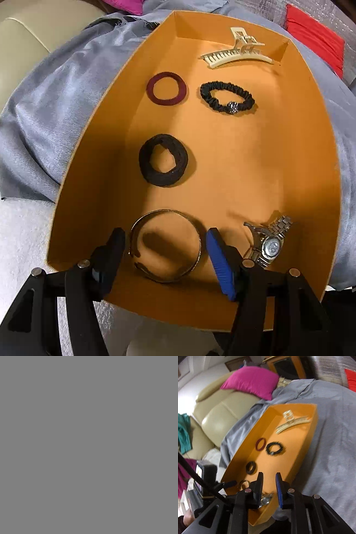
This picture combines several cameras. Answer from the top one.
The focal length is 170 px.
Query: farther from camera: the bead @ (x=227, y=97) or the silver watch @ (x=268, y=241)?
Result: the bead
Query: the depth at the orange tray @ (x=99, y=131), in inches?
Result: 4.5 in
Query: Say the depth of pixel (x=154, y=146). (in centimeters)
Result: 15.1 cm
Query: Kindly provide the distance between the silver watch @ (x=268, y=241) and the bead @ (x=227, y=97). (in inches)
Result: 6.1 in
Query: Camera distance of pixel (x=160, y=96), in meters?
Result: 0.173 m
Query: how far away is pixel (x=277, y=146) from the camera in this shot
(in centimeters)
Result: 15.4 cm
